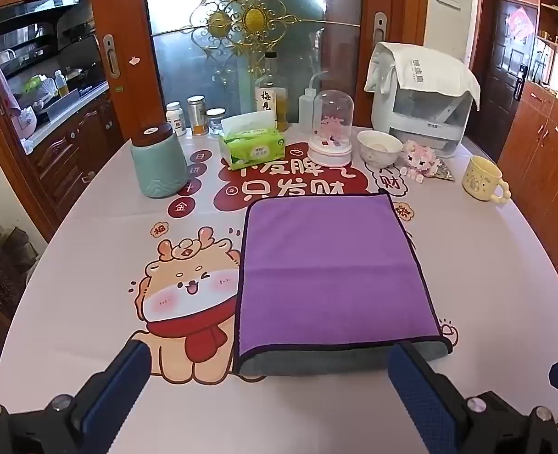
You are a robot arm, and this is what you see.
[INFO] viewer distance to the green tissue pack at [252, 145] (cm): 60.4
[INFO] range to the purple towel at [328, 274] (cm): 41.4
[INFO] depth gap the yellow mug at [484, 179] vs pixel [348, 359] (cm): 23.6
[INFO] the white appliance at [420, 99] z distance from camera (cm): 61.7
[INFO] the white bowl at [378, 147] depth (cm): 64.3
